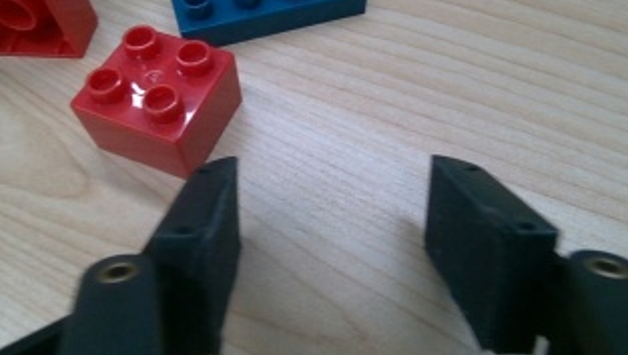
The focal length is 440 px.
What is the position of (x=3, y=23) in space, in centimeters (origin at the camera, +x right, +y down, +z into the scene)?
(-9.6, -4.8, 12.7)

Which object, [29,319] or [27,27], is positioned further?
[27,27]

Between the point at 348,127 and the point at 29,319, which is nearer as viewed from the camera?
the point at 29,319

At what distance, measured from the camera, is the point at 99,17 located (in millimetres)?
148

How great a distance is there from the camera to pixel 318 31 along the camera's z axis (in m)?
0.146

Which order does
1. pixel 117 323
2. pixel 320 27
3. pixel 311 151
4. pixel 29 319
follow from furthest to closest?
pixel 320 27, pixel 311 151, pixel 29 319, pixel 117 323

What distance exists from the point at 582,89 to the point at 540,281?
94 mm

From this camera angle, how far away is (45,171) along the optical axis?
4.61 inches

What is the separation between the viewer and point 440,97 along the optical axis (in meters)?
0.134

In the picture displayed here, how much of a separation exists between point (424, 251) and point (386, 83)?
0.179 feet

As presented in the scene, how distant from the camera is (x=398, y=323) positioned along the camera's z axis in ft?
0.331

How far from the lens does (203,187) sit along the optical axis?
8.0 centimetres

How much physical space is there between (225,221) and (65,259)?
5.5 centimetres

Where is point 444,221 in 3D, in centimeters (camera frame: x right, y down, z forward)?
(2.5, 0.8, 8.5)

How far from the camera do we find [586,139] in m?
0.127

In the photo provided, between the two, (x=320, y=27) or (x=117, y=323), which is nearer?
(x=117, y=323)

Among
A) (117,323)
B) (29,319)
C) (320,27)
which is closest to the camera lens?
(117,323)

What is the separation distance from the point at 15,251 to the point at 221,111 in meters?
0.063

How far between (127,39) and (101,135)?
26 mm

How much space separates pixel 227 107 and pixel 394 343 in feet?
0.244

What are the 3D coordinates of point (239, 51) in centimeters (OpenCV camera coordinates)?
(-2.5, -4.2, 14.1)

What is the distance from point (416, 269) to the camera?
10.7 cm

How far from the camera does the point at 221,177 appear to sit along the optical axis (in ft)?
0.275
